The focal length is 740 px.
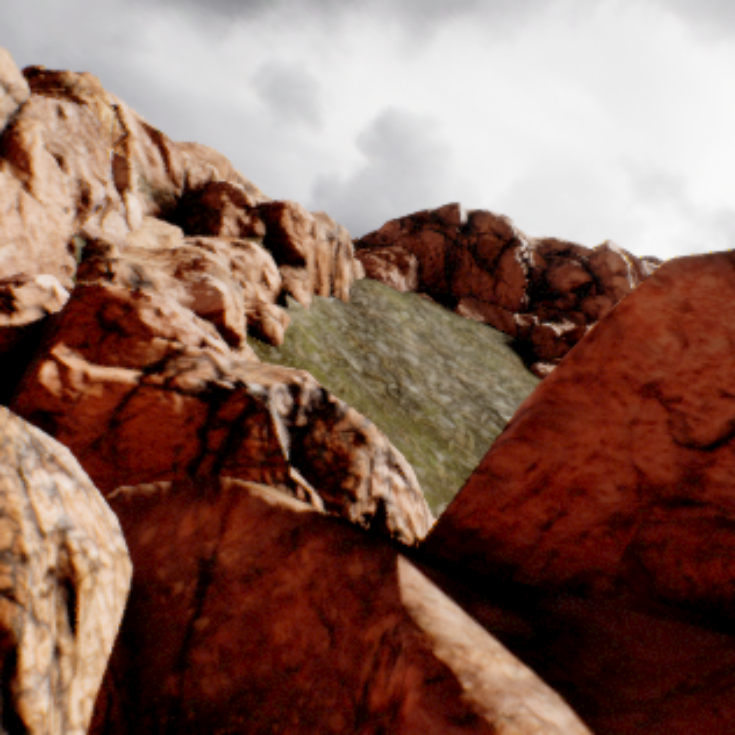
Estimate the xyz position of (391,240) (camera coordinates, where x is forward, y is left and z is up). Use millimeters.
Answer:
(71741, -2655, 12613)

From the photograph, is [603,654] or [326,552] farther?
[326,552]

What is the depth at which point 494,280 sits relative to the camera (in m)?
70.4

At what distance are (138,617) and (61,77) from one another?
112 feet

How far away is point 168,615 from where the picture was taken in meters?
14.2

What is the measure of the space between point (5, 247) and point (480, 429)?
28.6 m

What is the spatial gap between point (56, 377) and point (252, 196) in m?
37.3

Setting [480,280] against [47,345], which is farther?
[480,280]

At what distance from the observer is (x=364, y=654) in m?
12.5

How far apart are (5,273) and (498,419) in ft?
103

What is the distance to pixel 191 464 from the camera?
18117 mm

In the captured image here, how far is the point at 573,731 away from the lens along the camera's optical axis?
10.3m

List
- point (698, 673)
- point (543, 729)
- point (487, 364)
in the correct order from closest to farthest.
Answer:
point (543, 729) → point (698, 673) → point (487, 364)

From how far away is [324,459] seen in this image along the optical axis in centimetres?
1991

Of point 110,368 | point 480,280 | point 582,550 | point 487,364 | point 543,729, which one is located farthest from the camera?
point 480,280

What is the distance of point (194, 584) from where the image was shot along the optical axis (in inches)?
572

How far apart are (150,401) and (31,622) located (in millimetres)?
8594

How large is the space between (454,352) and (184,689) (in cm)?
4486

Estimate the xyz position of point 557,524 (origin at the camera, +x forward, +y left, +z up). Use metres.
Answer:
(18.23, -4.68, -3.71)

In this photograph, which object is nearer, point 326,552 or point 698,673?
point 698,673

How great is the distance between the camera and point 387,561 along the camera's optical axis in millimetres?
13536

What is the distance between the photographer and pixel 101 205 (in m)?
33.6

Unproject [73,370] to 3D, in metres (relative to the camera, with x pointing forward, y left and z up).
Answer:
(18.64, 6.85, 0.05)
